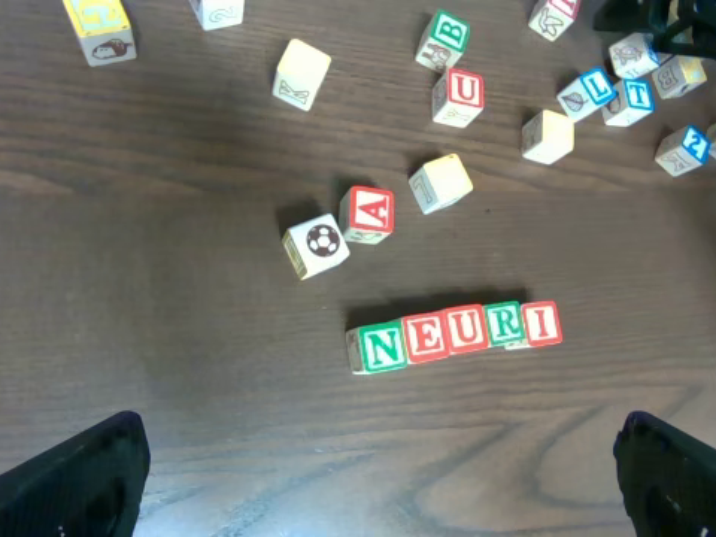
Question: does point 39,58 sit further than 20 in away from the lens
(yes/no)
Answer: No

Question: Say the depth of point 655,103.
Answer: Depth: 18 in.

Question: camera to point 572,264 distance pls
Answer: Point 572,264 sits about 16 in away.

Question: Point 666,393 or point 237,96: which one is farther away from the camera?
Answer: point 666,393

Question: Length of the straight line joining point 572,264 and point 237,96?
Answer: The distance is about 11 in.

